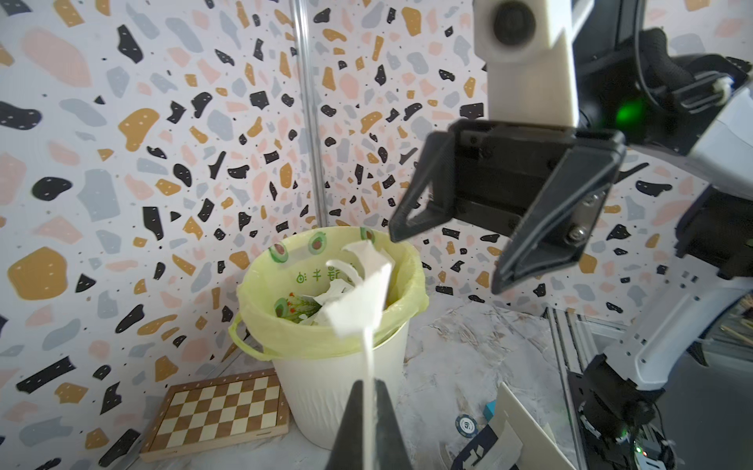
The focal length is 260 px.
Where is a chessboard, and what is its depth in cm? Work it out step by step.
Pixel: (231, 410)
Endpoints: (204, 380), (218, 447)
Span in pixels = sqrt((218 - 204)^2 + (447 - 380)^2) = 68 px
Real span: about 13.2 cm
Depth = focal length * real span / span in pixels = 260 * 13.2 / 68 = 50.5 cm
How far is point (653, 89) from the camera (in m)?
0.194
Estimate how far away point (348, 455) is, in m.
0.063
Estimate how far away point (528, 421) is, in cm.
25.8
